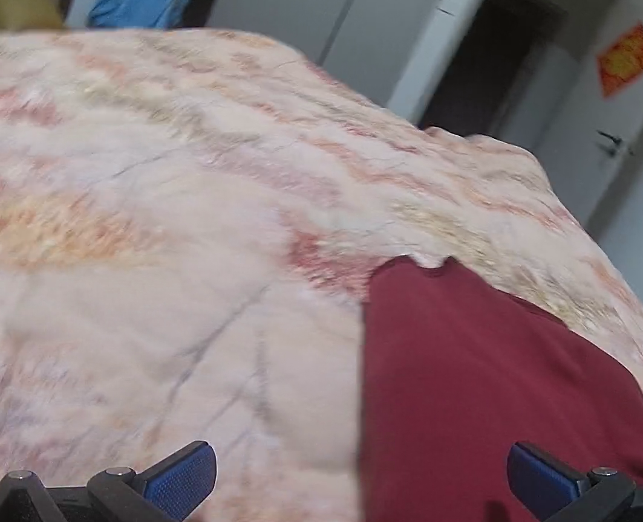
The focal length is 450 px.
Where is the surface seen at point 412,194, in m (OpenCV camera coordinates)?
(0.127, -0.097, 0.636)

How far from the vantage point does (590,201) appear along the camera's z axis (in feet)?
6.491

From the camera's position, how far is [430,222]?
1.786 ft

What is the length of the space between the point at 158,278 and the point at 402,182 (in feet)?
1.542

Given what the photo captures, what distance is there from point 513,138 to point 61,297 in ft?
13.732

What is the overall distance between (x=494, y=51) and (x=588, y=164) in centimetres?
232.6

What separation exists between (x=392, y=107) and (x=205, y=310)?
2.717m

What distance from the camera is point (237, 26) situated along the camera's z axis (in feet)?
8.632

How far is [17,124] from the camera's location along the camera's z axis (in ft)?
1.261

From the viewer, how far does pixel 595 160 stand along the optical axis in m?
2.031

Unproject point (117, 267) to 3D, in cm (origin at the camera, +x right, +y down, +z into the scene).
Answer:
(-12.8, 0.0, 26.6)

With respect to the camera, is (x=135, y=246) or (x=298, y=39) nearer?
(x=135, y=246)

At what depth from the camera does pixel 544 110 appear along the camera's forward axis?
3.473 metres

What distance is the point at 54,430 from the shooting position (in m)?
0.154

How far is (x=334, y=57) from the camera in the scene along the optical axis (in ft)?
8.675

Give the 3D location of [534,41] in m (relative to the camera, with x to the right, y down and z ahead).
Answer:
(1.972, -2.241, 3.707)

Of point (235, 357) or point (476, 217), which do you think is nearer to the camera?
point (235, 357)

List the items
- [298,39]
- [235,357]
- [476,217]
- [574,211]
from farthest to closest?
[298,39]
[574,211]
[476,217]
[235,357]

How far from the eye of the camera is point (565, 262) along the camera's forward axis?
2.062 ft

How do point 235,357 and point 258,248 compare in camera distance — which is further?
point 258,248

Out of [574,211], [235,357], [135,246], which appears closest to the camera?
[235,357]

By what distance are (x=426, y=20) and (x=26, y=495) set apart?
2.951 metres

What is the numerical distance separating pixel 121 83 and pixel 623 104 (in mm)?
2315
